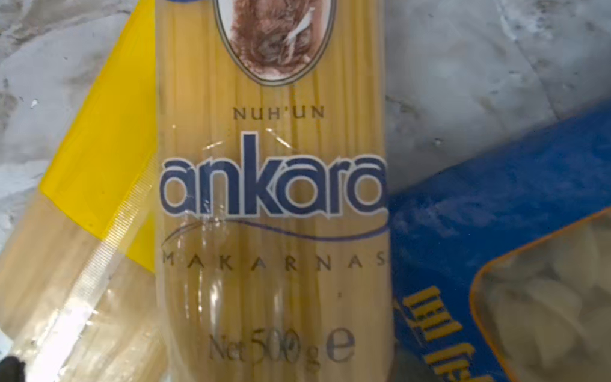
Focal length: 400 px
Depth reading at point (x=543, y=329)? Use centimeters. The depth is 15.1 centimeters.
Could you estimate how far point (x=320, y=213) is from the camera? Use centimeters. I'd say 12.4 centimeters.
In this picture, how far from the camera is point (x=323, y=46)? Use centimeters. About 12.5 centimeters from the camera.
Compute the depth of point (x=182, y=106) in camera coordinates. Use centimeters. I'd estimate 12.0 centimeters.
For point (x=245, y=3) and point (x=112, y=332), which is farther from the camera? Farther: point (x=112, y=332)
